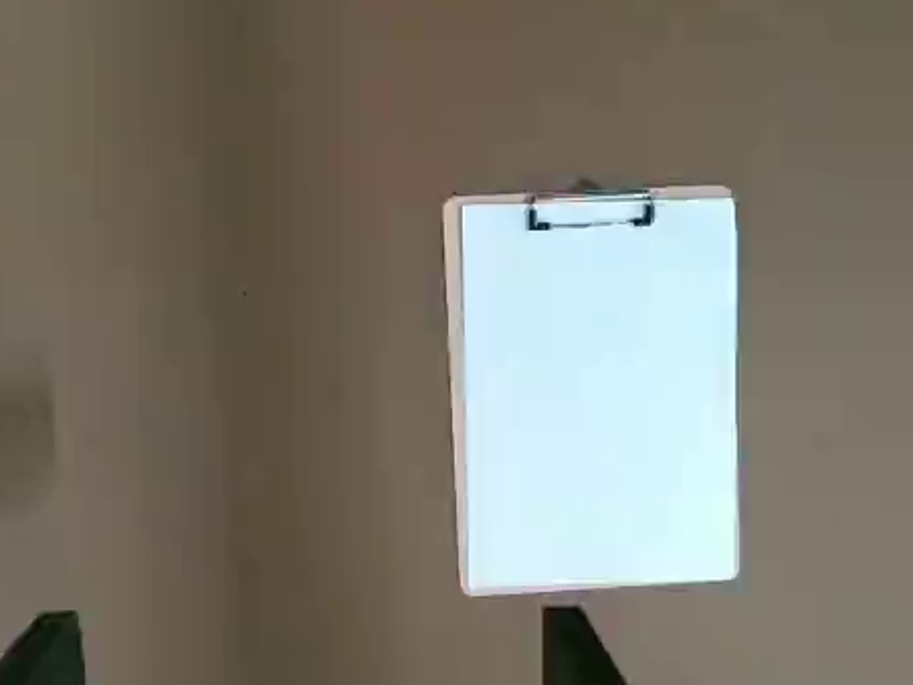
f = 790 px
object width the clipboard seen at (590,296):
0.221 meters
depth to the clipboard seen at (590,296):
0.597 meters
